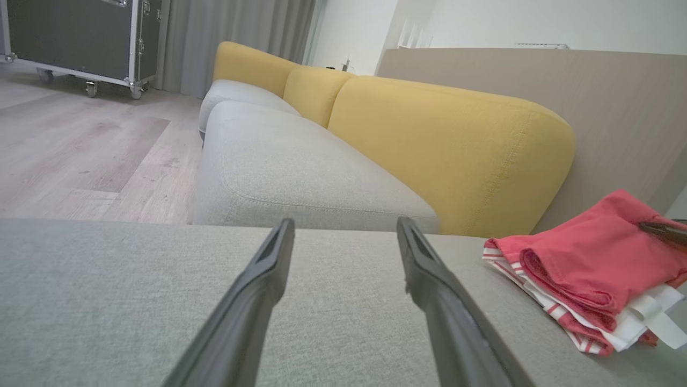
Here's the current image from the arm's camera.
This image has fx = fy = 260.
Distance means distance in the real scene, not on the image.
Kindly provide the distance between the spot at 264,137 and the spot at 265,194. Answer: 32.0 centimeters
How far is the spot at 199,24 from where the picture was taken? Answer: 259.4 centimeters
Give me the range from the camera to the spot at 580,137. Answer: 71.6 centimeters
